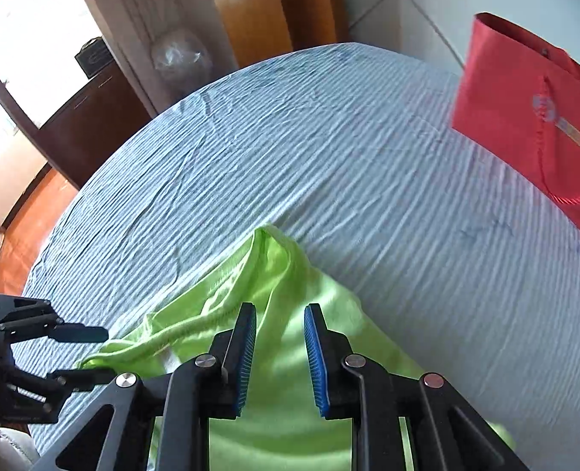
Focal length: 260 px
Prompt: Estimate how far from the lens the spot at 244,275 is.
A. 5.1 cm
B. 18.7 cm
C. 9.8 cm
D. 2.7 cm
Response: B. 18.7 cm

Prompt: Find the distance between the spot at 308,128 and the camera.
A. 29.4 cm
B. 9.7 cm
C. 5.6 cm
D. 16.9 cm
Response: A. 29.4 cm

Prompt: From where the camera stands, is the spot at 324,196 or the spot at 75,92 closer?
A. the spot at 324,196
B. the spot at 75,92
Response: A. the spot at 324,196

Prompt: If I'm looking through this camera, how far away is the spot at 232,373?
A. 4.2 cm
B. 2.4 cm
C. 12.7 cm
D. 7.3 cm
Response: D. 7.3 cm

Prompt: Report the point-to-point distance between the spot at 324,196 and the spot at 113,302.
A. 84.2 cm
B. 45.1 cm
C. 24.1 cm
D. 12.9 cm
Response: C. 24.1 cm

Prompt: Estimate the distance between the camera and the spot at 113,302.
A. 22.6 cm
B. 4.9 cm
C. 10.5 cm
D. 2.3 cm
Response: A. 22.6 cm

